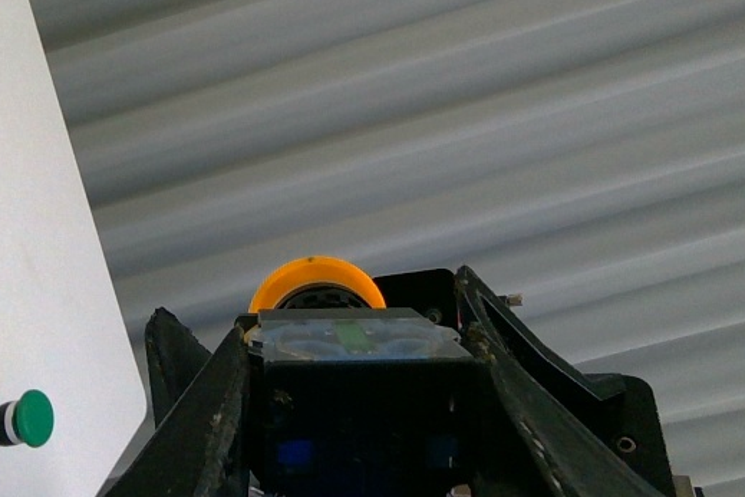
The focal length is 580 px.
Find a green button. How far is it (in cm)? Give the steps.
Location: (35, 408)
Opposite edges: (34, 389), (34, 446)
Size in pixels = 446 - 389 = 57 px
Physical size: about 3.6 cm
Depth = focal length * physical size / size in pixels = 580 * 3.6 / 57 = 36.6 cm
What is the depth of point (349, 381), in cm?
8.5
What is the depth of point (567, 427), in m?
0.074
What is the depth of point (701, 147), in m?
0.891
